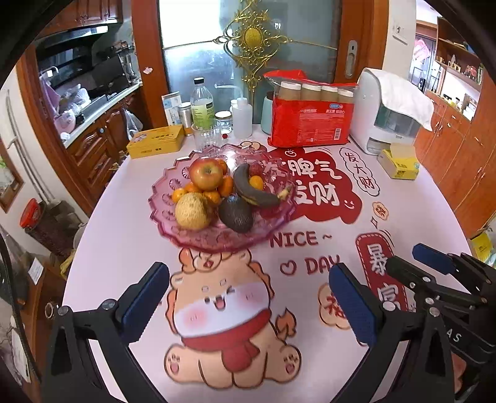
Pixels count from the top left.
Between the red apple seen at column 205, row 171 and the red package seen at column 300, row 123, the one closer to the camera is the red apple.
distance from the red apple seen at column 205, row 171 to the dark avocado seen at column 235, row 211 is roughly nine centimetres
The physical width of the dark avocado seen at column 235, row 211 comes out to seven centimetres.
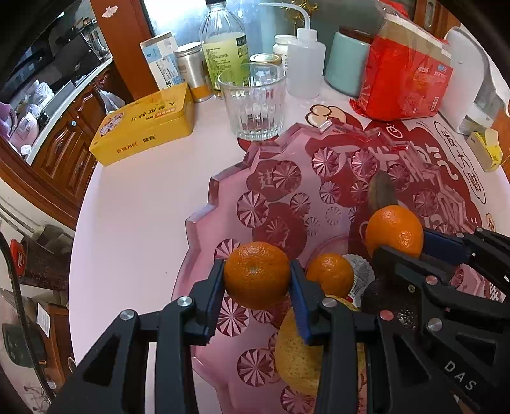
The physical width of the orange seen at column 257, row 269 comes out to four centimetres.
